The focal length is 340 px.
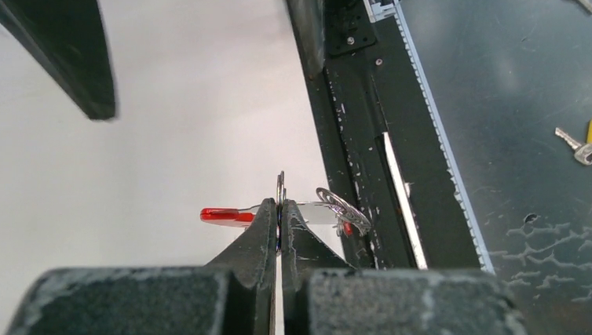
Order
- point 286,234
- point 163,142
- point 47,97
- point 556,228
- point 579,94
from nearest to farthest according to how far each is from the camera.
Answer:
point 286,234, point 556,228, point 579,94, point 163,142, point 47,97

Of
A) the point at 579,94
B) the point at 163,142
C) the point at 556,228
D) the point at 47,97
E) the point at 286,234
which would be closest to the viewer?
the point at 286,234

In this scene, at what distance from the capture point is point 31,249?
539 mm

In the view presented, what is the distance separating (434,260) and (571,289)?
13.8 centimetres

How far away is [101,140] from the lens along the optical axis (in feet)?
1.853

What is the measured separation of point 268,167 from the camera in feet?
1.600

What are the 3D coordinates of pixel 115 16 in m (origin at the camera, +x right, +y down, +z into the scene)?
(-0.350, -0.293, 0.633)

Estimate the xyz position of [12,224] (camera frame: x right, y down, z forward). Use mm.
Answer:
(-489, 99, 560)

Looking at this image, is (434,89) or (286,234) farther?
(434,89)

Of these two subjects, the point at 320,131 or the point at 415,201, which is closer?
the point at 415,201

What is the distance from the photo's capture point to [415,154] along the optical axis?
44.3 cm

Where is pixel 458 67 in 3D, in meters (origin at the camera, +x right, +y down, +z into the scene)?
(0.219, -0.135, 0.462)

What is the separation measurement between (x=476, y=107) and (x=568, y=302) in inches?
9.52

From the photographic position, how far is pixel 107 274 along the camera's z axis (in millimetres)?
33

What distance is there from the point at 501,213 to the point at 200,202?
1.297 feet

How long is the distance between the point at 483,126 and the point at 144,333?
482 mm

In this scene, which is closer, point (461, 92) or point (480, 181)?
point (480, 181)

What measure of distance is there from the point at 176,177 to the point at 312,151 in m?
0.216

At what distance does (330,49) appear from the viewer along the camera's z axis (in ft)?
1.655

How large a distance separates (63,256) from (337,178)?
0.452 m

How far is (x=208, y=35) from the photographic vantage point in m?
0.572

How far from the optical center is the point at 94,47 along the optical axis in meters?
0.129

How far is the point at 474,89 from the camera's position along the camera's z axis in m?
0.450
